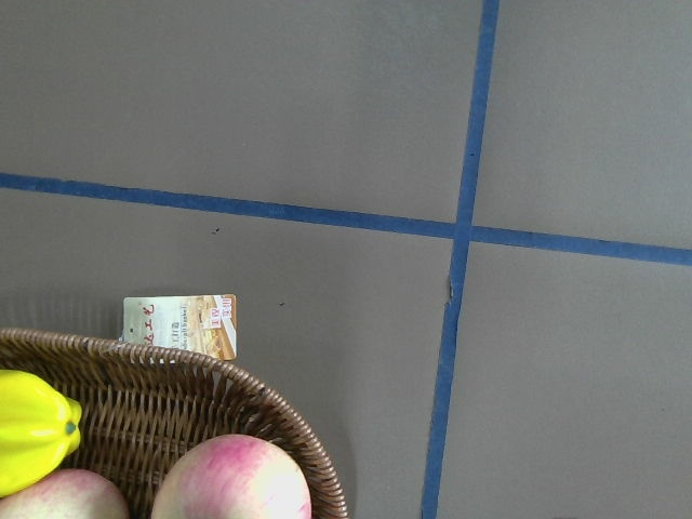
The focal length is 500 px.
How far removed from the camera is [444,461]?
320mm

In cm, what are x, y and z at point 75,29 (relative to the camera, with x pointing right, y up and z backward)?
(-18.5, 15.5, -33.8)

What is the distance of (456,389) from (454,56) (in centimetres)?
21.4

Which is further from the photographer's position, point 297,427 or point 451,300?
point 451,300

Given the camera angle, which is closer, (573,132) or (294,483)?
(294,483)

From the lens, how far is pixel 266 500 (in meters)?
0.245

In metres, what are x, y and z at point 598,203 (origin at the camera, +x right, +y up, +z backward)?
(0.159, 0.034, -0.316)

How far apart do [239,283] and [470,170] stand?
0.549 ft

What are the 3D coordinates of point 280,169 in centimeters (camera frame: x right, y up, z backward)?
(-4.4, 5.8, -32.8)

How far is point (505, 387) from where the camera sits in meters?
0.318

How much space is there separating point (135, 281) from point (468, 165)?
0.759 ft

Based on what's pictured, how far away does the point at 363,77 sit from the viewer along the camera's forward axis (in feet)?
1.068

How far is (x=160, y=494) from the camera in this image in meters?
0.258

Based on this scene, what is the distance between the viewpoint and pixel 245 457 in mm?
259

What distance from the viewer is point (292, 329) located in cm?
32.6

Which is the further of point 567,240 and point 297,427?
point 567,240

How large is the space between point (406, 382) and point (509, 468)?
0.085 metres

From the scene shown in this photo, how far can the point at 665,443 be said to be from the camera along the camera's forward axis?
31.2cm

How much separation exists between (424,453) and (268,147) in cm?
22.3

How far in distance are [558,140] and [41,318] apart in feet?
1.179

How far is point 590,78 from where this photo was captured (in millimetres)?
317
